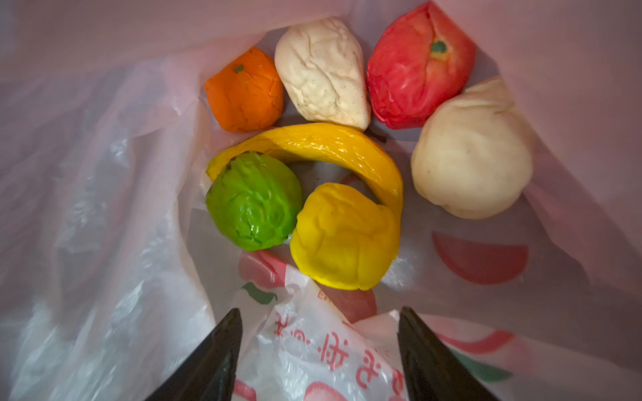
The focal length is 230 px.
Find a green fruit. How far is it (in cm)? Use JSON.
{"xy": [255, 198], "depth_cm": 14.9}
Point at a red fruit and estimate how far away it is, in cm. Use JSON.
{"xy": [422, 59], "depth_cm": 13.1}
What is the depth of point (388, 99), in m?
0.148
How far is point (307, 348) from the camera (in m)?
0.146
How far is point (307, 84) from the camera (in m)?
0.161
